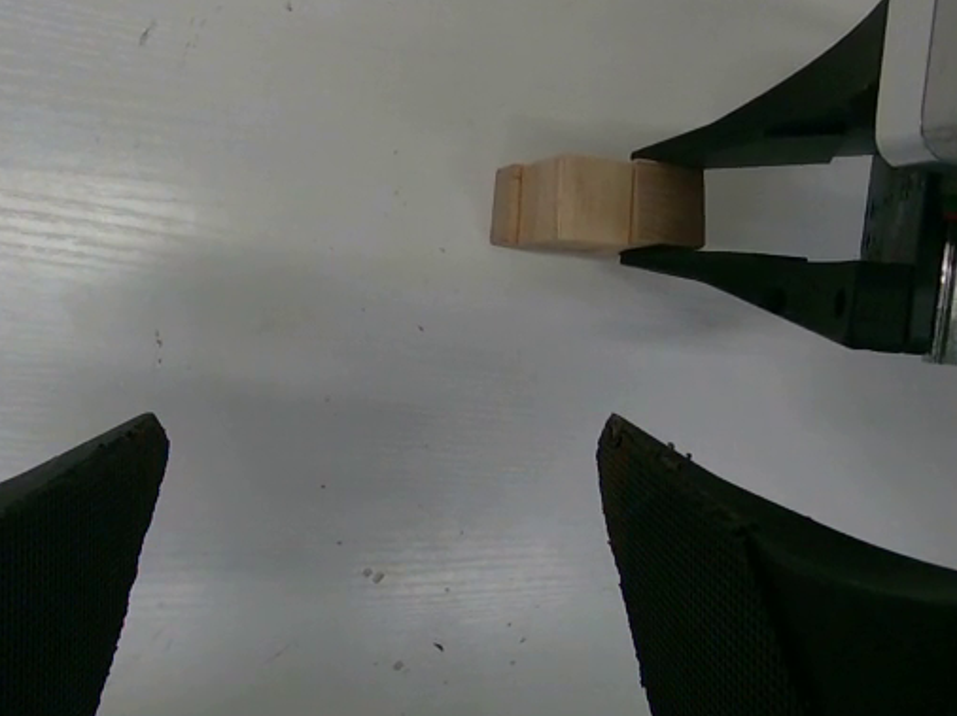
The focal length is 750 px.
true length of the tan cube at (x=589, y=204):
76mm
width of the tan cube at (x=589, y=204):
32mm
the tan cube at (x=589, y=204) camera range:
255mm
